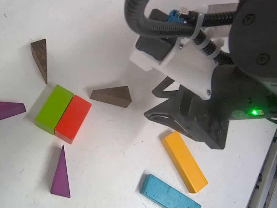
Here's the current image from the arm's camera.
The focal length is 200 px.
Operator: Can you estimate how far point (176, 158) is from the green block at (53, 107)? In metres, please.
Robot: Around 0.203 m.
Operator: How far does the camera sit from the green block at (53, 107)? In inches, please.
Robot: Around 10.6 in.
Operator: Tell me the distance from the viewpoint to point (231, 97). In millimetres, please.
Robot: Around 217 mm.
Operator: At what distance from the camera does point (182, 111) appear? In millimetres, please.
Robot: Around 232 mm.
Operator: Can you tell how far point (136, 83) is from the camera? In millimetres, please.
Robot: Around 373 mm.
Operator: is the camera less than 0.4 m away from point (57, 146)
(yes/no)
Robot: Yes.
